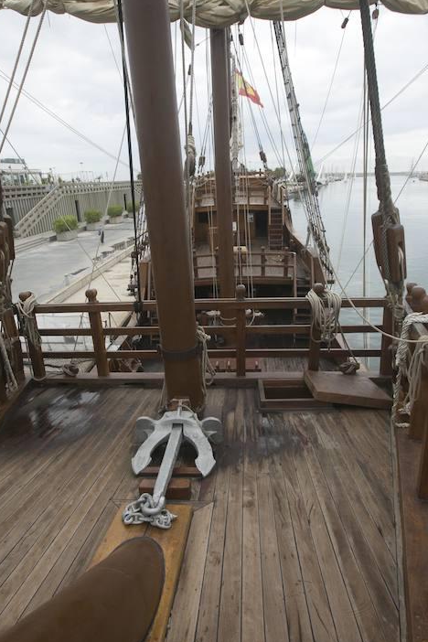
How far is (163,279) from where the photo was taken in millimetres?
2850

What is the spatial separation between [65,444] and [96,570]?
2.03 meters

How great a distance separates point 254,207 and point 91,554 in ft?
41.2

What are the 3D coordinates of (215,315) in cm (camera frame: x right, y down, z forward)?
(2, -7, 685)

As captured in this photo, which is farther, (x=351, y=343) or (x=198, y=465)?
(x=351, y=343)

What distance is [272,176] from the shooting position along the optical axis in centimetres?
2071

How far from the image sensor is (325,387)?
11.6 feet

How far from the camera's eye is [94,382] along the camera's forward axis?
397cm

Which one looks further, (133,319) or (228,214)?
(133,319)

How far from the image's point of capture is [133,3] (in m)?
2.33

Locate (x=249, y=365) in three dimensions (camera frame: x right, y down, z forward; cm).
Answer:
(48, 61, 544)

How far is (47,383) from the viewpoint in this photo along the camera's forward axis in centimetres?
396

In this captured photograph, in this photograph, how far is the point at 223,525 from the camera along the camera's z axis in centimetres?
230

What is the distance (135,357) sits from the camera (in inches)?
155

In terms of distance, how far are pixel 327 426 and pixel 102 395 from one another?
6.87 ft

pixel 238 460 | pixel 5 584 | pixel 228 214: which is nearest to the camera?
pixel 5 584

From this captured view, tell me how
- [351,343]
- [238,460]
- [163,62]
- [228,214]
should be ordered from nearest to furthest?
[163,62] < [238,460] < [228,214] < [351,343]

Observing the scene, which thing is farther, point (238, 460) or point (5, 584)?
point (238, 460)

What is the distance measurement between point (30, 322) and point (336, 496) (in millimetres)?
3008

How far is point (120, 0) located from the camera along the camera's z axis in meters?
2.70

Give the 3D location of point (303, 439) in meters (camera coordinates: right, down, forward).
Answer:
(0.69, 0.92, 3.08)

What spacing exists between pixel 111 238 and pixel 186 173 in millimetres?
25394

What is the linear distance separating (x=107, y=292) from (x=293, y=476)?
11908 millimetres
